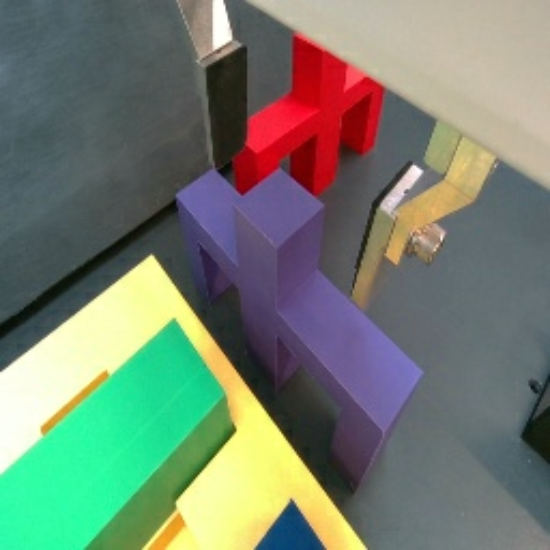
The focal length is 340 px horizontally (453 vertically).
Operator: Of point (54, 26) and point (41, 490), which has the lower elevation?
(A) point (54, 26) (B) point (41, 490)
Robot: (B) point (41, 490)
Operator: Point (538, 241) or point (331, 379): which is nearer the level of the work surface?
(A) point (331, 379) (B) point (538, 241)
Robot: (B) point (538, 241)
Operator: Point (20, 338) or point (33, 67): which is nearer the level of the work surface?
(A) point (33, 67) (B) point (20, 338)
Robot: (B) point (20, 338)
